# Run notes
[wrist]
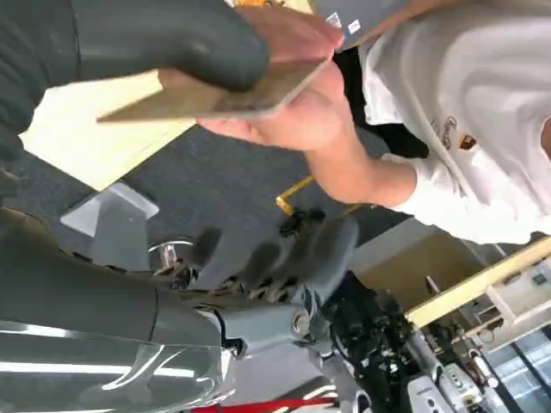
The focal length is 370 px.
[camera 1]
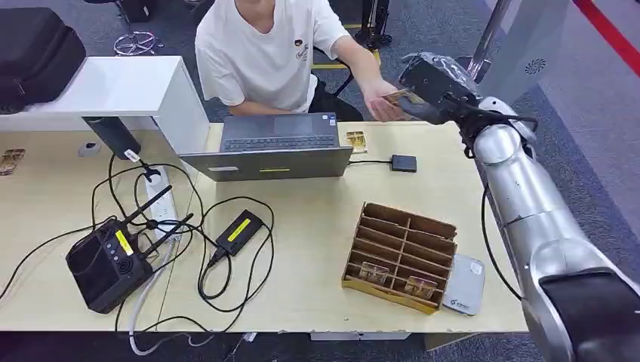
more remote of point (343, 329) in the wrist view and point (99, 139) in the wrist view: point (343, 329) in the wrist view
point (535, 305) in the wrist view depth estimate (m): 2.41
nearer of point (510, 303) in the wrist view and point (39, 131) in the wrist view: point (39, 131) in the wrist view
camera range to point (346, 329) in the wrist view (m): 1.85
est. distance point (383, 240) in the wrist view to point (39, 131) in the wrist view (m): 2.80
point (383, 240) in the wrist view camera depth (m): 2.98
